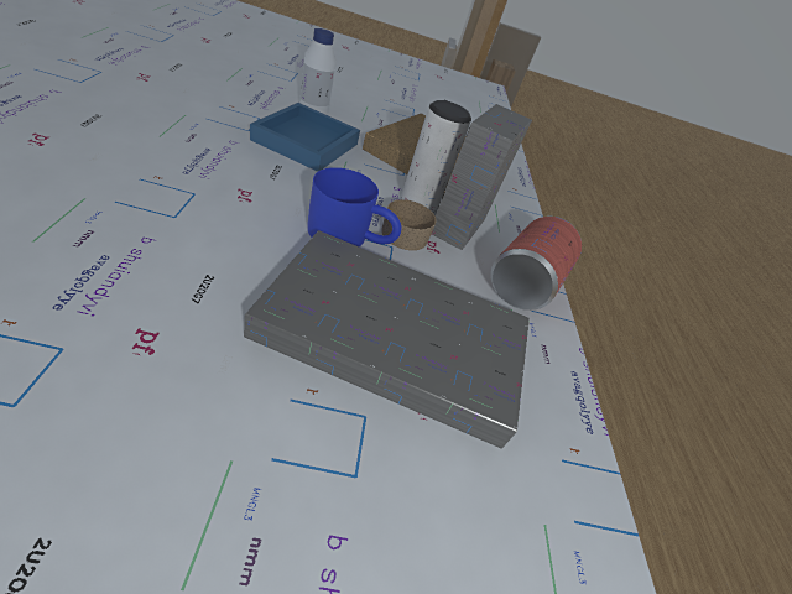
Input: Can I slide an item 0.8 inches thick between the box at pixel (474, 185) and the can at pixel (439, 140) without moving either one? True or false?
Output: False
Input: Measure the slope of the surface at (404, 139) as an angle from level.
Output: 0 degrees
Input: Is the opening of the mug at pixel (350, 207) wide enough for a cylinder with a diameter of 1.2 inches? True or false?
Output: True
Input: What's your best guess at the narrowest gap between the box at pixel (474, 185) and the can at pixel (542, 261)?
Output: 1.9 inches
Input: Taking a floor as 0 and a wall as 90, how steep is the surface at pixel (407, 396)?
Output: 90 degrees
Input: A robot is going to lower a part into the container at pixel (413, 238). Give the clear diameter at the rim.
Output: 2.3 inches
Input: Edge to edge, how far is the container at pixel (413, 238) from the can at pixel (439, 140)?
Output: 1.0 inches
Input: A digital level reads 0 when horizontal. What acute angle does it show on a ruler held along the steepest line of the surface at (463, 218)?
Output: 90 degrees
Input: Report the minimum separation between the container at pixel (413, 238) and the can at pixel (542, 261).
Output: 3.3 inches
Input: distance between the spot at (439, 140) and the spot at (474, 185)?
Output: 2.8 inches
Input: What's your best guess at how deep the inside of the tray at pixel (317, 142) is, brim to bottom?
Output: 0.6 inches
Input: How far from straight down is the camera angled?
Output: 48 degrees
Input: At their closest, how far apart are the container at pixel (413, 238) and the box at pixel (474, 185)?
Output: 0.2 inches
